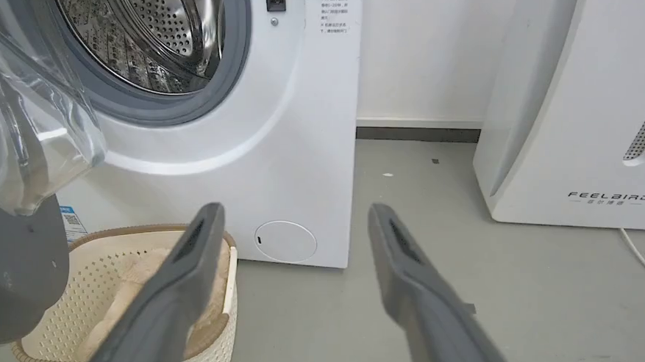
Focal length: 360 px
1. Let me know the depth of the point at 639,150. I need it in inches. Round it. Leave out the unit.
25
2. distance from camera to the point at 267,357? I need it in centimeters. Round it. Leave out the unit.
57
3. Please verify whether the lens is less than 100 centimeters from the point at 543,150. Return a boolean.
true
